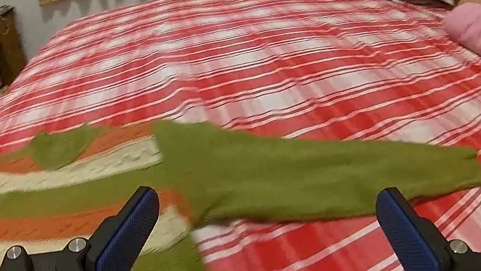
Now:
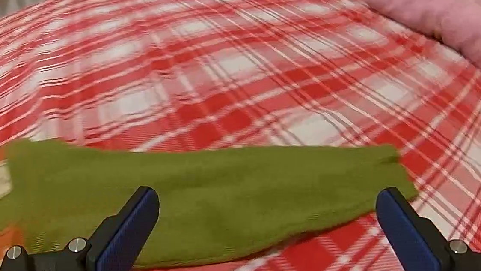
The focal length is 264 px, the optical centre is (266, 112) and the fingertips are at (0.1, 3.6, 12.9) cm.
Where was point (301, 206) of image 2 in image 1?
[416, 179]
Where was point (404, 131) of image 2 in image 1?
[479, 139]
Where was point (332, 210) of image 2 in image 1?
[434, 184]
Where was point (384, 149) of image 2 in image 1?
[466, 149]
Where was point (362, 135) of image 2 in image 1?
[450, 139]
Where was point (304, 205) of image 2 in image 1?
[417, 179]
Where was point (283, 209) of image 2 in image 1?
[405, 181]
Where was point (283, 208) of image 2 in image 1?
[405, 180]
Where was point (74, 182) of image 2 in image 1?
[236, 157]
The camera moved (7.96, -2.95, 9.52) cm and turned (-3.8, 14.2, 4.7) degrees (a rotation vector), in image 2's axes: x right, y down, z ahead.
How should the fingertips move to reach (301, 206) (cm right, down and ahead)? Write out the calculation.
Same point in image 1: (416, 179)
Lens distortion: too large to triangulate
Depth ~ 21.1 cm
Right of the camera ~ 3.0 cm
Down from the camera ~ 7.8 cm
From the fingertips = (right, down, depth) - fingertips = (3.0, 7.8, 21.1) - (0.1, 3.6, 12.9) = (2.9, 4.2, 8.2) cm
Would closing now pinch that exact spot? no
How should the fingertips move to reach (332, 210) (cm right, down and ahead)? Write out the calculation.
Same point in image 1: (434, 184)
Lens distortion: too large to triangulate
Depth ~ 20.7 cm
Right of the camera ~ 5.6 cm
Down from the camera ~ 8.2 cm
From the fingertips = (right, down, depth) - fingertips = (5.6, 8.2, 20.7) - (0.1, 3.6, 12.9) = (5.5, 4.6, 7.8) cm
Would closing now pinch that exact spot? no
